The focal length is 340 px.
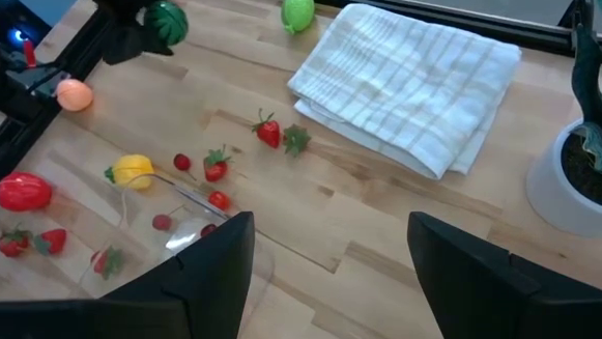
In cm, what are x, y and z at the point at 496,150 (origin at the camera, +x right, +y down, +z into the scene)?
(22.7, -2.2, 38.2)

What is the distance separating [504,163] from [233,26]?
0.462 metres

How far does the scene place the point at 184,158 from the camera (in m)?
0.474

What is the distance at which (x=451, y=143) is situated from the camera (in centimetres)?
36.6

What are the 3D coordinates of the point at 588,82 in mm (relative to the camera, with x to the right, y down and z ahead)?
(209, -63, 236)

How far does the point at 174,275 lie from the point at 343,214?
34.5cm

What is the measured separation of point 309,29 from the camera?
52.4cm

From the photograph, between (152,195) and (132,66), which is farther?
(132,66)

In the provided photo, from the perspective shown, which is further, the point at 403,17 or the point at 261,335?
the point at 403,17

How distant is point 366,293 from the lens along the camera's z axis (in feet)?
1.181

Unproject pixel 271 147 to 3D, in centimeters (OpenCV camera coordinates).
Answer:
(-3.9, -3.0, 45.9)

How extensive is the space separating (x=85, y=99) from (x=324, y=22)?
0.422m

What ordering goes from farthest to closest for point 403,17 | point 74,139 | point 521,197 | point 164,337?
point 74,139, point 403,17, point 521,197, point 164,337

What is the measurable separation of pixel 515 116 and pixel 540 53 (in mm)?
98

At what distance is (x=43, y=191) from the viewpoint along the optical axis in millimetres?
510

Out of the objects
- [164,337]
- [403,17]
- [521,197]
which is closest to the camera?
[164,337]

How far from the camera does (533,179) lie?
0.339m

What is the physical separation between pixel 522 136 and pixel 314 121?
9.93 inches

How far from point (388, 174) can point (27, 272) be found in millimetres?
526

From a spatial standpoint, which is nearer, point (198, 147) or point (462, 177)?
point (462, 177)

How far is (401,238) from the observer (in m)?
0.372

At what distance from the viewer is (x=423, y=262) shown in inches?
3.73

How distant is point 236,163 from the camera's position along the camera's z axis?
46.5cm
